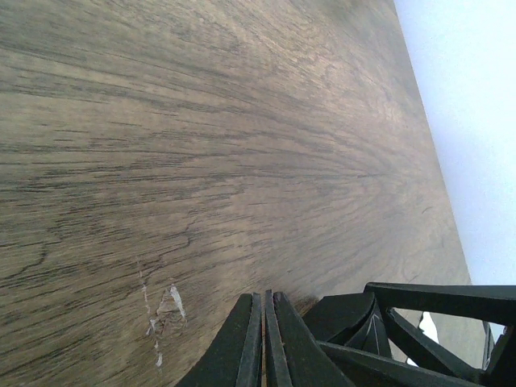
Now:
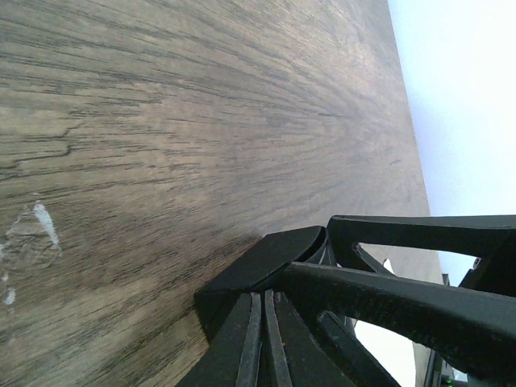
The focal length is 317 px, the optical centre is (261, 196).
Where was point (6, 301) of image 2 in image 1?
[157, 364]
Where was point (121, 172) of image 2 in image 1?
[220, 254]
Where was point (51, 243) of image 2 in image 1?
[181, 317]
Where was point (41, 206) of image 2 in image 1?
[174, 288]
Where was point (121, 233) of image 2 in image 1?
[222, 304]
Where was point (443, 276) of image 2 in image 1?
[485, 325]
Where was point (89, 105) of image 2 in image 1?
[199, 204]
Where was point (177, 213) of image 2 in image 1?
[258, 283]
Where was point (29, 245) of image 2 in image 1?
[169, 319]
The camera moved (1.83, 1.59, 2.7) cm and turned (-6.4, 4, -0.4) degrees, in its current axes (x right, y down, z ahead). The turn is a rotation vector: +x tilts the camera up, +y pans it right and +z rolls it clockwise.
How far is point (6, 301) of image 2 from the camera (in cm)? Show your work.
Match in image 1: (157, 364)
Lens distortion: small
Without the rotation = (157, 364) rotated by (6.4, -4, 0.4) degrees = (137, 324)
Shift in x = 137 - 6 = 131 px
Pixels from centre = 137 - 261 = -124 px
Depth = (focal length · move right - pixels from centre · move ahead) / shift = (317 · 1.83 - (-124) · 2.7) / 131 = (580.11 - (-334.8)) / 131 = 914.91 / 131 = 7.0 cm
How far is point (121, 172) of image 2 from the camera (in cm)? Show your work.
Match in image 1: (220, 254)
Lens distortion: small
Without the rotation = (220, 254) rotated by (6.4, -4, 0.4) degrees = (198, 218)
Shift in x = 198 - 121 = 77 px
Pixels from centre = 198 - 261 = -63 px
Depth = (focal length · move right - pixels from centre · move ahead) / shift = (317 · 1.83 - (-63) · 2.7) / 77 = (580.11 - (-170.1)) / 77 = 750.21 / 77 = 9.7 cm
